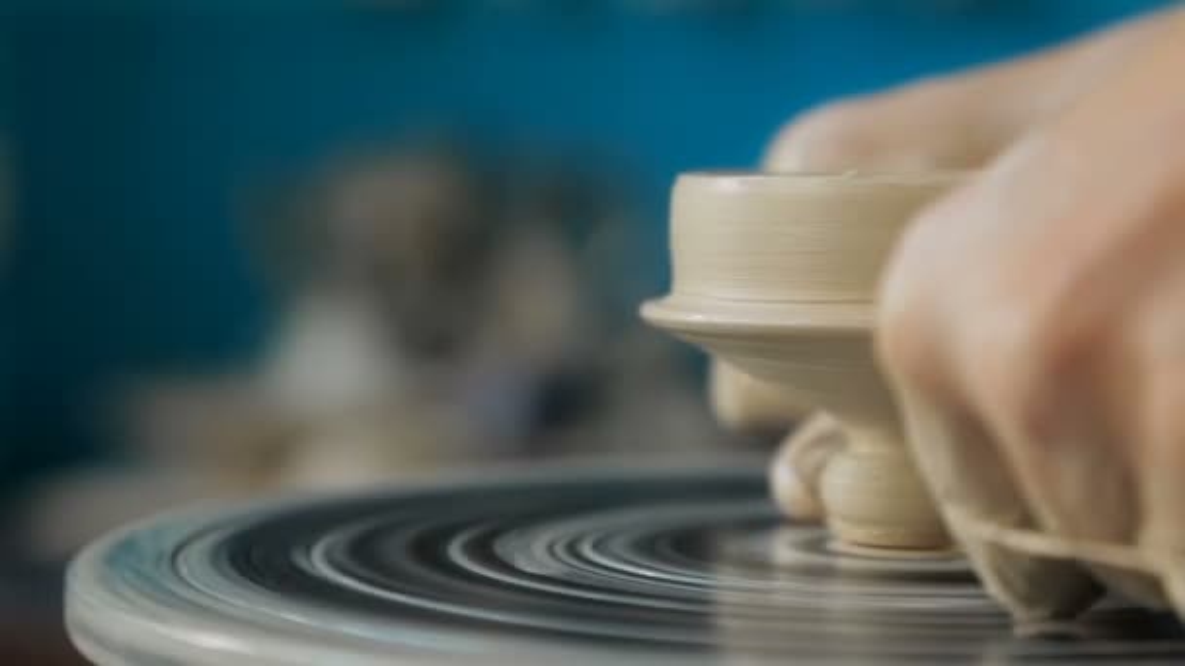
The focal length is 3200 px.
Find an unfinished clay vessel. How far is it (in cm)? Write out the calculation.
Pixel: (805, 322)
Opposite edges: (747, 174), (903, 548)
Size in pixels = √((903 - 747)² + (548 - 174)²) = 405 px
Real size ≈ 10.5 cm
Depth = focal length · real size / size in pixels = 3200 · 10.5 / 405 = 83.0 cm
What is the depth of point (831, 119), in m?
0.993
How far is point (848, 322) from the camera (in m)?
0.811
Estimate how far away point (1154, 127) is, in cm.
68.2
